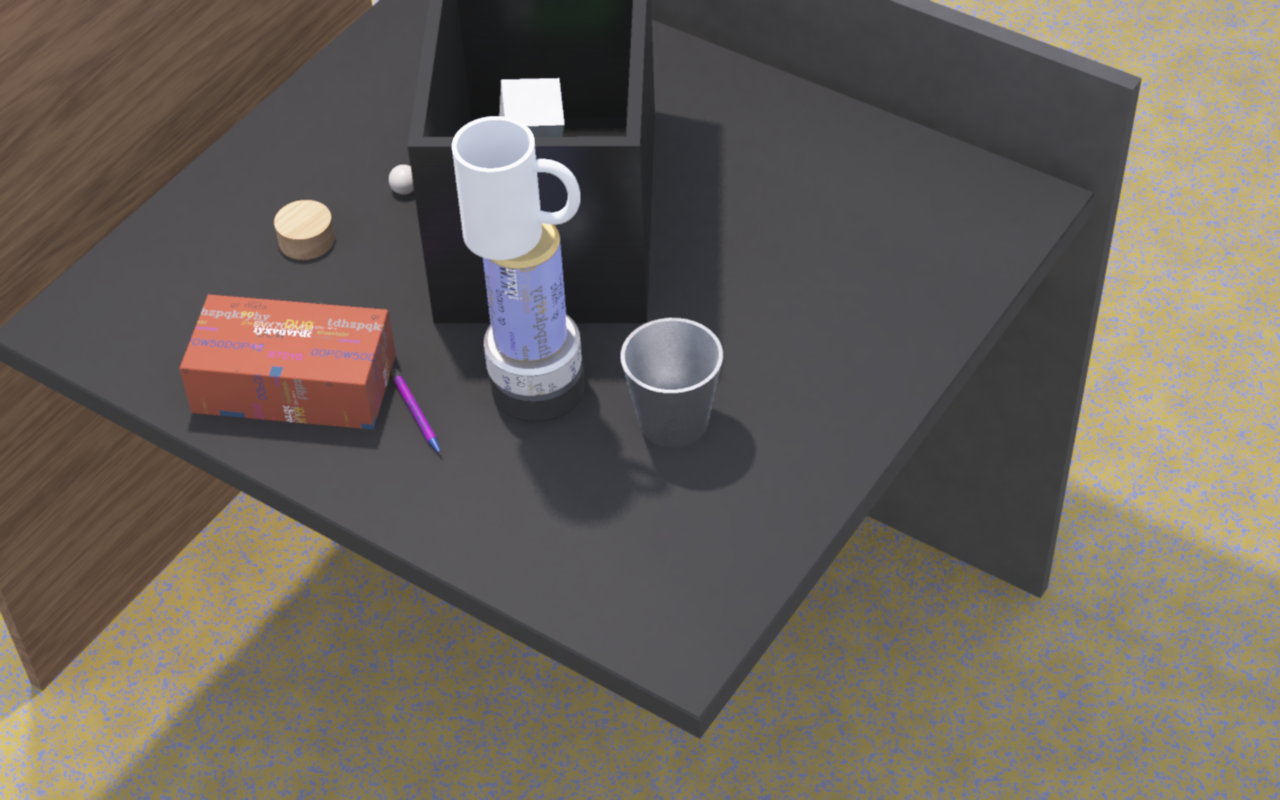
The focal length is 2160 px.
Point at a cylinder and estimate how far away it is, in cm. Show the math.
Position in the image: (304, 229)
Opposite edges: (277, 235), (331, 224)
Size in the image = √((331 − 277)² + (235 − 224)²) = 55 px
Actual size ≈ 5.2 cm
Distance = focal length × actual size / size in the image = 2160 × 5.2 / 55 = 204.2 cm
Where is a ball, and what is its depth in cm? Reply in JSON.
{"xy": [401, 179], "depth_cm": 211.9}
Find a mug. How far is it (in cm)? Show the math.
Position in the image: (504, 188)
Opposite edges: (509, 118), (526, 252)
Size in the image = √((526 − 509)² + (252 − 118)²) = 135 px
Actual size ≈ 11.2 cm
Distance = focal length × actual size / size in the image = 2160 × 11.2 / 135 = 179.2 cm
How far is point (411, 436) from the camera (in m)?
1.929
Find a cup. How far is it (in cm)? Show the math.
Position in the image: (672, 367)
Opposite edges: (652, 441), (679, 319)
Size in the image = √((679 − 652)² + (441 − 319)²) = 125 px
Actual size ≈ 11.0 cm
Distance = focal length × actual size / size in the image = 2160 × 11.0 / 125 = 190.1 cm
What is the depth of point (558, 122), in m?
2.004
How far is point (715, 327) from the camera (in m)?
2.007
